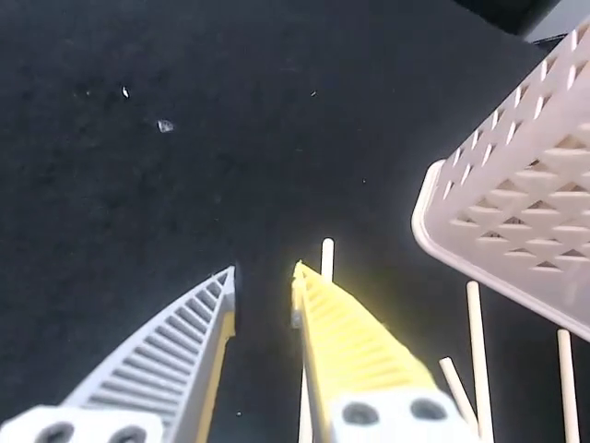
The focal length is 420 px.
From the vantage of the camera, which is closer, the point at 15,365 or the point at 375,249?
the point at 15,365

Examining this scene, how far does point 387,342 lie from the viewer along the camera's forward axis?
0.097 meters

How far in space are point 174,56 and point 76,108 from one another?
0.220ft

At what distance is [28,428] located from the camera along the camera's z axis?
6.8cm

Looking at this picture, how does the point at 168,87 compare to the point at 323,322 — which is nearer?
the point at 323,322

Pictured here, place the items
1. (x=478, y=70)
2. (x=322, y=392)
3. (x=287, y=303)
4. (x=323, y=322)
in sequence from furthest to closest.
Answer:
(x=478, y=70), (x=287, y=303), (x=323, y=322), (x=322, y=392)

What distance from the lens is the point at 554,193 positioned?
0.557 ft

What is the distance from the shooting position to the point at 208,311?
0.109m

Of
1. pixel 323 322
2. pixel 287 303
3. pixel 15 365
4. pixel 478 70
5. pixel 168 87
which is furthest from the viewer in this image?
pixel 478 70

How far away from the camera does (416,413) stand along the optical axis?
0.252 feet

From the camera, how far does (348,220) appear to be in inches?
9.13

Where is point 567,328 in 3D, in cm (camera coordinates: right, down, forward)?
(15.4, 6.1, 22.8)

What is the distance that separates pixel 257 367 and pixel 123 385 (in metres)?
0.109

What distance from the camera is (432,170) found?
0.853 feet

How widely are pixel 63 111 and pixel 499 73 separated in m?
0.306

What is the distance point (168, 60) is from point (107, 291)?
14.2 cm

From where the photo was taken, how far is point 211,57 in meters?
0.261

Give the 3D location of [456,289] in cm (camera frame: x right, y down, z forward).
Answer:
(9.4, 4.0, 22.9)

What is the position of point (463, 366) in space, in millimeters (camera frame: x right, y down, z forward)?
(90, 76, 211)

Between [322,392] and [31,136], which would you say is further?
[31,136]

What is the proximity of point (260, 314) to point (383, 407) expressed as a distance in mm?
125

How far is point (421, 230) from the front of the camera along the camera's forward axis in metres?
0.234

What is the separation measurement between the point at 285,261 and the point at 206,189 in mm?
56
